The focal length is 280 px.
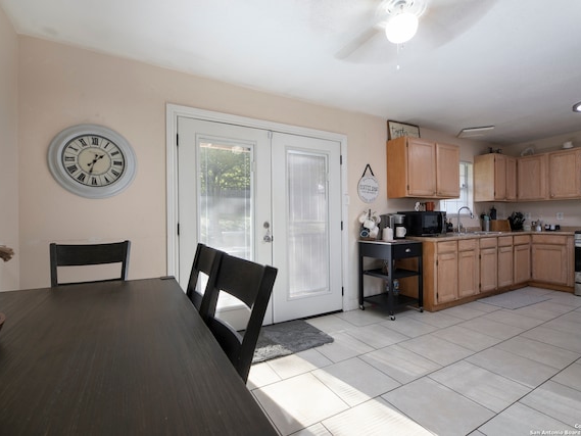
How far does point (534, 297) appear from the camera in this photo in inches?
157

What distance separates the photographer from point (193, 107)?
8.50 feet

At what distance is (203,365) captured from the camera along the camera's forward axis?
2.16 ft

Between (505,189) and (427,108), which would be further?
(505,189)

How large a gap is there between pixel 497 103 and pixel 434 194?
125 cm

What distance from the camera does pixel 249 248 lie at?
2.91 meters

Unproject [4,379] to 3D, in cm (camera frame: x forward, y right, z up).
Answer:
(60, -61, -34)

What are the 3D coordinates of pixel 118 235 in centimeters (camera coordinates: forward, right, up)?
(229, -139, -14)

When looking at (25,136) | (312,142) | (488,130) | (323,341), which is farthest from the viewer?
(488,130)

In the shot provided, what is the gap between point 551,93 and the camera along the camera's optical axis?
3068 mm

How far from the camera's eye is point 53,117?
6.85 feet

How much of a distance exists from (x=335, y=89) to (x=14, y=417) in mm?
3110

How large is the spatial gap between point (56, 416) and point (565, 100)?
190 inches

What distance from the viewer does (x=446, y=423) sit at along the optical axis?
1.58 m

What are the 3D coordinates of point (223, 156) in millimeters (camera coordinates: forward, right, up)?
(2763, -660, 600)

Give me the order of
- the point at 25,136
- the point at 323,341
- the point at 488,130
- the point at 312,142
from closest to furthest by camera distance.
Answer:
the point at 25,136, the point at 323,341, the point at 312,142, the point at 488,130

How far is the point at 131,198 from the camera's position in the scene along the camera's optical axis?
2.34 meters

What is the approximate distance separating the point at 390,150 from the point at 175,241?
2.92m

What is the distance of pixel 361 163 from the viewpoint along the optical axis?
11.9 ft

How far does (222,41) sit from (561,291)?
5658 mm

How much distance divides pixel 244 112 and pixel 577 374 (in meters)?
3.46

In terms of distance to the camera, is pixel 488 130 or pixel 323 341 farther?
pixel 488 130

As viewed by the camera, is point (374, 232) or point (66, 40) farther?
point (374, 232)
